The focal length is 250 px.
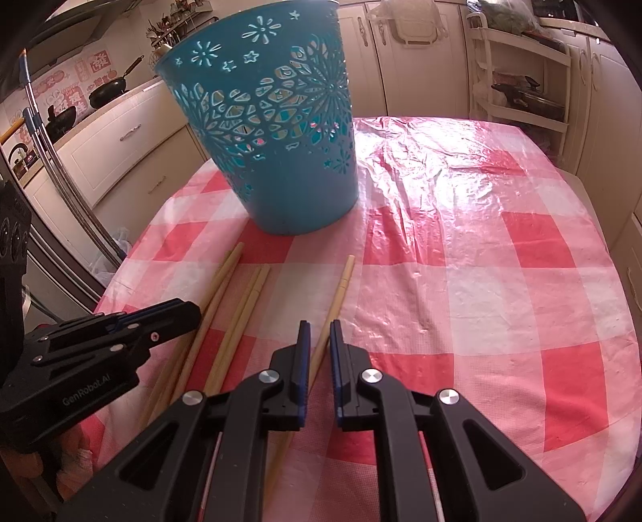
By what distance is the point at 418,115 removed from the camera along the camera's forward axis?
0.856 metres

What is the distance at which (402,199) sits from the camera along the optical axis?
18.7cm

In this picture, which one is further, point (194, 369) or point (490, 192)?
point (490, 192)

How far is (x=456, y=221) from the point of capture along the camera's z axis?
15.9 centimetres

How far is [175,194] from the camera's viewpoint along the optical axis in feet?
1.011

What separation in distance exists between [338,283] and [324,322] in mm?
27

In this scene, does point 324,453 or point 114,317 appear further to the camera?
point 114,317

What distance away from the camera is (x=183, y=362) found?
5.37 inches

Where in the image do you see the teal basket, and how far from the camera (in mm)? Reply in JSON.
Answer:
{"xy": [269, 133], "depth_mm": 120}

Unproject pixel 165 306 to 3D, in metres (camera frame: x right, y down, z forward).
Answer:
(-0.096, 0.024, 0.130)

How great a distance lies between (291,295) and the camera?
0.155 meters

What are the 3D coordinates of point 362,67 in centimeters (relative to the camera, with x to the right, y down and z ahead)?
(16.8, -82.7, 75.3)

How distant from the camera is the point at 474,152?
21.1 cm

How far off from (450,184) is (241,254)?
188 mm

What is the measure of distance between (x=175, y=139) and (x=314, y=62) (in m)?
1.427

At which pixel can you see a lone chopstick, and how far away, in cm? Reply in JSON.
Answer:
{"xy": [341, 283], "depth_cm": 15.0}

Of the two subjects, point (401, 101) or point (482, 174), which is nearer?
point (482, 174)

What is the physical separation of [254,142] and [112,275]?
0.756 meters

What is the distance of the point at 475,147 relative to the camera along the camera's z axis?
0.217m
